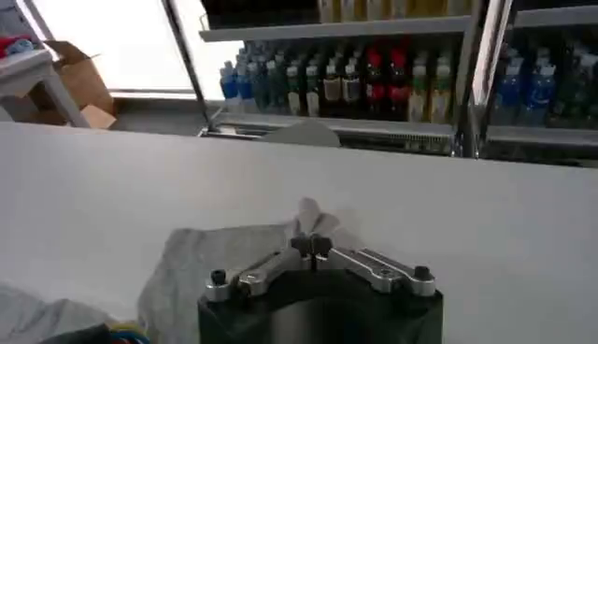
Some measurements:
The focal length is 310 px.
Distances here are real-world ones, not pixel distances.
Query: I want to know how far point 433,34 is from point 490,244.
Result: 103 cm.
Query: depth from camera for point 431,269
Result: 21 cm.
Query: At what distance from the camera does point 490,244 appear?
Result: 21 cm.
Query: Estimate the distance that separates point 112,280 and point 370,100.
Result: 97 cm.
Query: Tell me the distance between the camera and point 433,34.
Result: 104 cm.
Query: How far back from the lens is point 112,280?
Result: 24 cm.
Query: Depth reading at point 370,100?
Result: 106 cm.
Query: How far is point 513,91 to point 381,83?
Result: 38 cm.
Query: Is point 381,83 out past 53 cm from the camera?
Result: Yes.
